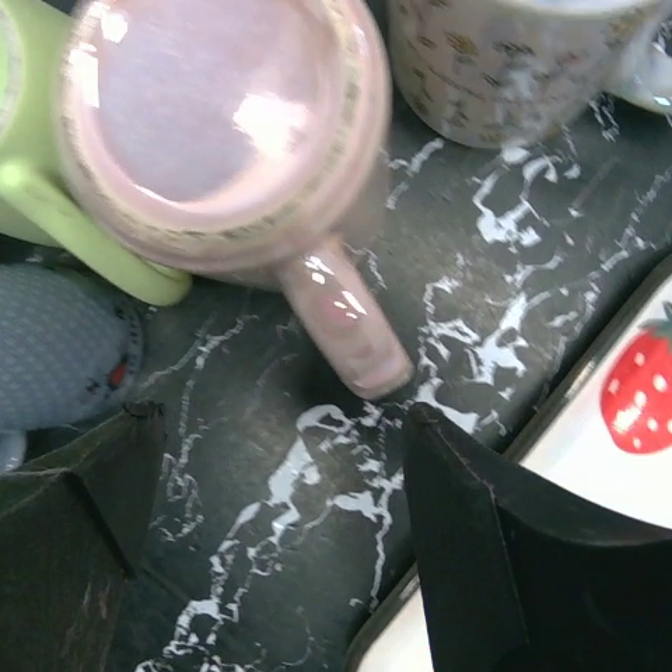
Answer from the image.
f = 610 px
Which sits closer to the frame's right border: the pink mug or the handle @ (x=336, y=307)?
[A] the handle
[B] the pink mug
A
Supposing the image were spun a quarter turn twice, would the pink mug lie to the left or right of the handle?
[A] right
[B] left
A
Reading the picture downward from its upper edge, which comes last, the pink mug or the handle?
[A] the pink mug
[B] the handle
B
